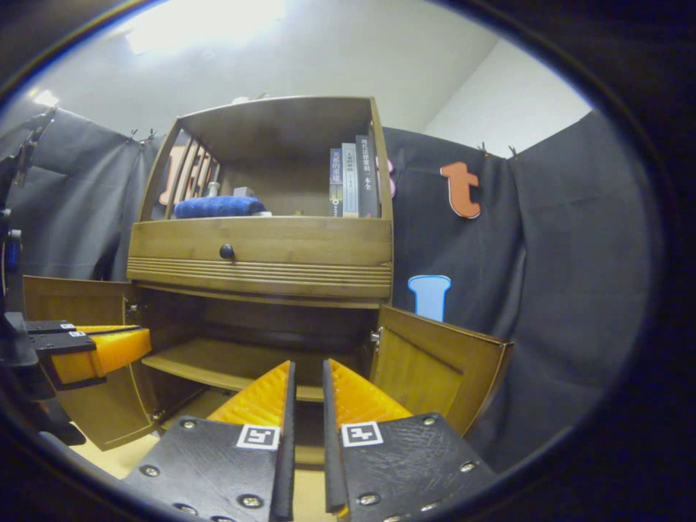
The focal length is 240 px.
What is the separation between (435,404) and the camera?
153 millimetres

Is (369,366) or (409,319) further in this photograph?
(369,366)

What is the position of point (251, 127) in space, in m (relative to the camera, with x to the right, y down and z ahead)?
(-0.276, -0.480, 0.563)

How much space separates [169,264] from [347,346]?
516 millimetres

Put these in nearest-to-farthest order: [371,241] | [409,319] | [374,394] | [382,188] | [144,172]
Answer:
[374,394] → [409,319] → [371,241] → [382,188] → [144,172]

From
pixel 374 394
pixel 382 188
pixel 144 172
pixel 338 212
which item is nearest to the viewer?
pixel 374 394

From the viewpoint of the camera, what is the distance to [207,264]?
1.094 feet

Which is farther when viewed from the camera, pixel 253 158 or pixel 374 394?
pixel 253 158

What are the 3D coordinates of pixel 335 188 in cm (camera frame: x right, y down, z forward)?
(-2.5, -19.1, 51.9)

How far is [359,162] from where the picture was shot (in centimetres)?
51.8

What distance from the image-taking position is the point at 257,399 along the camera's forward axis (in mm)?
85

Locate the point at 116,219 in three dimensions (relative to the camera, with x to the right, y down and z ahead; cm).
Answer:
(-84.6, -19.3, 52.3)

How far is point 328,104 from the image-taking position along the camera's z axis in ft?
1.621

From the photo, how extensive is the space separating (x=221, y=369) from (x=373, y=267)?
409mm

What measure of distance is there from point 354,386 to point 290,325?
1.830 feet

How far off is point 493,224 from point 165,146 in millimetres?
1207

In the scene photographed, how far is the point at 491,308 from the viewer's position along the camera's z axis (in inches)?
31.52

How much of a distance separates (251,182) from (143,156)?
1.896ft

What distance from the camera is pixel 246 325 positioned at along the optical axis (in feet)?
1.997

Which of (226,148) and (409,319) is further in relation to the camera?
(226,148)

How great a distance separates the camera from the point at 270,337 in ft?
2.000

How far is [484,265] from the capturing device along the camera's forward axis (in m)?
0.823

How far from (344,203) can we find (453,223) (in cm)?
54.8
